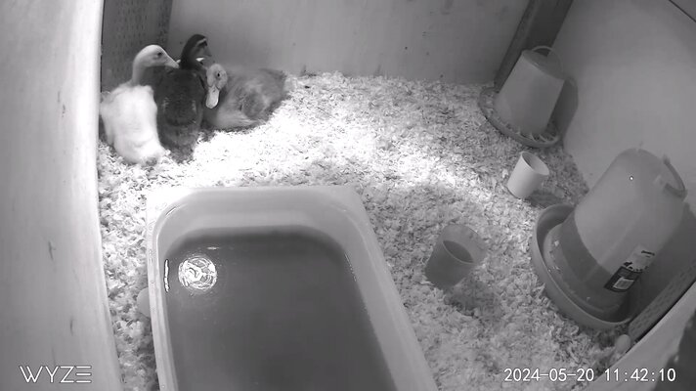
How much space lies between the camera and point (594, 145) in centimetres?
203

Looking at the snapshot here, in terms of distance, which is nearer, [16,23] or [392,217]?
[16,23]

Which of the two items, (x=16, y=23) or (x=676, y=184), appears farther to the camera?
(x=676, y=184)

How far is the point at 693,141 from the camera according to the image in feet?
5.47

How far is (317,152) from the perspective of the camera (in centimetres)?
183

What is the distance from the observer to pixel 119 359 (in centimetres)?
122

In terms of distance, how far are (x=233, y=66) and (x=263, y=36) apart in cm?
15

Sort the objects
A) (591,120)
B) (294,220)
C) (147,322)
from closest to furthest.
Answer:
(147,322), (294,220), (591,120)

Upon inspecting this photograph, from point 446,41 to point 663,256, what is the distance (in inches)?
40.8

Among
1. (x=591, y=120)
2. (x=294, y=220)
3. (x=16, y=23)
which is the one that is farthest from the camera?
(x=591, y=120)

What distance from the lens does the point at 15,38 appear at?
62cm

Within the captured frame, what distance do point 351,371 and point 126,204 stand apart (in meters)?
0.70

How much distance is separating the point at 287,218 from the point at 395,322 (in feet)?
1.35

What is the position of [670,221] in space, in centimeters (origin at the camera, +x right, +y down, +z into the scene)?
(78, 6, 144)

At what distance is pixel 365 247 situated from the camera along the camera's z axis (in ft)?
5.03

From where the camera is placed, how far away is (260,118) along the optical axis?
1.86 metres

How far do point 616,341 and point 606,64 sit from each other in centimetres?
96

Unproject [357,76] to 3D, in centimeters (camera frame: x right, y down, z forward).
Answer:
(3, -43, 216)

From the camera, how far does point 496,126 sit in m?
2.12

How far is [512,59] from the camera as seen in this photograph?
2.26 meters

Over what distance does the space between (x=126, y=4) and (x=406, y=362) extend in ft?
3.82

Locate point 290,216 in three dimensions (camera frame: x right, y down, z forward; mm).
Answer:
(-153, 56, 1593)

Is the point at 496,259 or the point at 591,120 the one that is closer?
the point at 496,259
